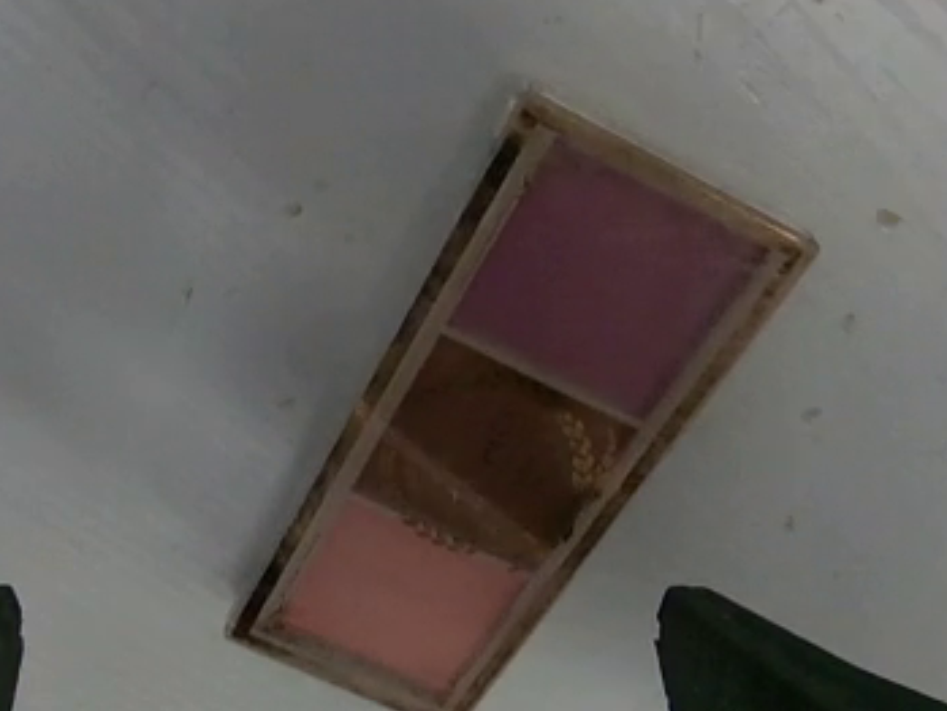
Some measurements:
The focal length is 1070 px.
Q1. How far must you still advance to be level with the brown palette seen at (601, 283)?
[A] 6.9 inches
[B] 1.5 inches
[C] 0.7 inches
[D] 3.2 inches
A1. [B] 1.5 inches

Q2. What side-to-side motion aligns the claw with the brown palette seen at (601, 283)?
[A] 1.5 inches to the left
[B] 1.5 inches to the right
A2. [B] 1.5 inches to the right

